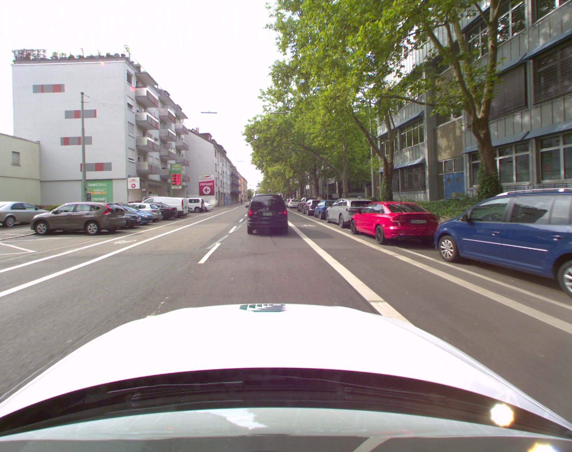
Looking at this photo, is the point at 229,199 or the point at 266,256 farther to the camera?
the point at 229,199

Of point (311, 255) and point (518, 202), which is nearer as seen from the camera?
point (518, 202)

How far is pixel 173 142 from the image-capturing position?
142 ft

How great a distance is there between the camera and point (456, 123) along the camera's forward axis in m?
20.2

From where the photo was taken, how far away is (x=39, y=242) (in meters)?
10.6

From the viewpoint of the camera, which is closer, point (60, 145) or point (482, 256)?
point (482, 256)

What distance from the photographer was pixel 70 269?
6201 mm

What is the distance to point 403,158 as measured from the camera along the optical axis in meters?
26.6

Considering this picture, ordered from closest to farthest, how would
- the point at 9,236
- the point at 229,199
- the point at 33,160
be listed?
1. the point at 9,236
2. the point at 33,160
3. the point at 229,199

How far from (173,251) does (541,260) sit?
8002 millimetres

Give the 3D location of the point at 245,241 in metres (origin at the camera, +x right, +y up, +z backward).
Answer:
(-1.47, -0.53, -9.87)

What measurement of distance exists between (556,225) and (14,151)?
119 feet

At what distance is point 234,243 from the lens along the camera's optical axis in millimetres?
9262

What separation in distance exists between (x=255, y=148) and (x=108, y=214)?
756 inches

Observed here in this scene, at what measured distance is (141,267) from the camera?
627 centimetres

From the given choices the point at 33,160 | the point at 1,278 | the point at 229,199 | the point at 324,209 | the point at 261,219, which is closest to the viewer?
the point at 1,278

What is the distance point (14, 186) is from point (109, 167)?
8325mm

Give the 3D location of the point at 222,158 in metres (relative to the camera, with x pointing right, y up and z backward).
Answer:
(-15.31, 15.73, -63.61)

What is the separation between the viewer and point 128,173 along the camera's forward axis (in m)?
28.1

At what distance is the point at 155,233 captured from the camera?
12.9 meters

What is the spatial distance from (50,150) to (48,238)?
22270 mm

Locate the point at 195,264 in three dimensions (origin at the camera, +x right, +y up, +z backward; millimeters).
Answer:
(-2175, -881, -6588)

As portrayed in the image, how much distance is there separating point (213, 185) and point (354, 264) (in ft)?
165
